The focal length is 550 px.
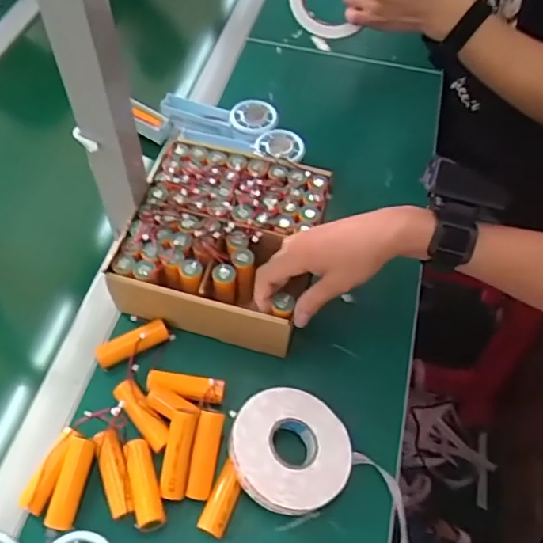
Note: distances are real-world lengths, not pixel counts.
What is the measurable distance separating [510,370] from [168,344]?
888mm

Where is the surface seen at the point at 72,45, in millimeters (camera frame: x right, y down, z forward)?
(-150, -170, 400)

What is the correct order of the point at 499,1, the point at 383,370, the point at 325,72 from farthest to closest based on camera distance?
the point at 325,72
the point at 499,1
the point at 383,370

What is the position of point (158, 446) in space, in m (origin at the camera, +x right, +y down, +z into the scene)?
(-0.100, 0.154, 0.486)

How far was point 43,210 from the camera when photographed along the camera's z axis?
153.5 cm

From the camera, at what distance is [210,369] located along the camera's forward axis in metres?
0.553

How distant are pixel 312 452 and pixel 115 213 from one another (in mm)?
299

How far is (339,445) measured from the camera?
0.489 metres

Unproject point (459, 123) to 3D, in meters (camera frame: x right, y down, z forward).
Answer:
(0.256, -0.204, 0.770)

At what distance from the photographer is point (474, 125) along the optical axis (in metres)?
0.764

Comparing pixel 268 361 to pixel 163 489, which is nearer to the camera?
pixel 163 489

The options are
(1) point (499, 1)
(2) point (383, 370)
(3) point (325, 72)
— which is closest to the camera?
(2) point (383, 370)

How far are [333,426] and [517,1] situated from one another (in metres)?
0.536

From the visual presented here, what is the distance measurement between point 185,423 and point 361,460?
0.158 m

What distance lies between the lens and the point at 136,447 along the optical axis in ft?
1.583

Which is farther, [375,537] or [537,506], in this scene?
[537,506]

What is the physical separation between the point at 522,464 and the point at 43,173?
1.320 metres

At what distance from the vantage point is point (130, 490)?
462 mm

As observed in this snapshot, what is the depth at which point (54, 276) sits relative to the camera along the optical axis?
1.681m

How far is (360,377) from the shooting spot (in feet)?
1.803

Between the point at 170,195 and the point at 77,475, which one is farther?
the point at 170,195

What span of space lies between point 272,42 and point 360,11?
242mm

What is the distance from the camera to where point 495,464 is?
127.6cm
